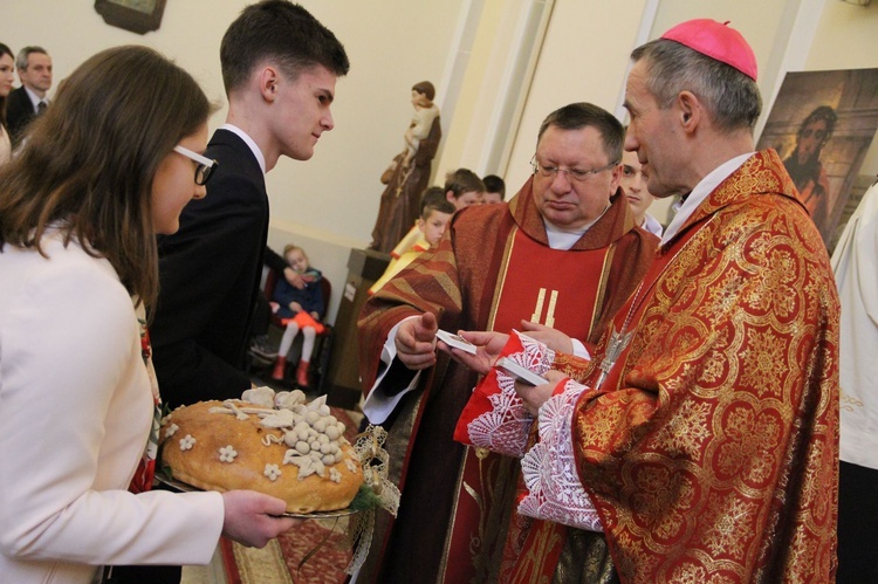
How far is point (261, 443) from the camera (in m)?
1.896
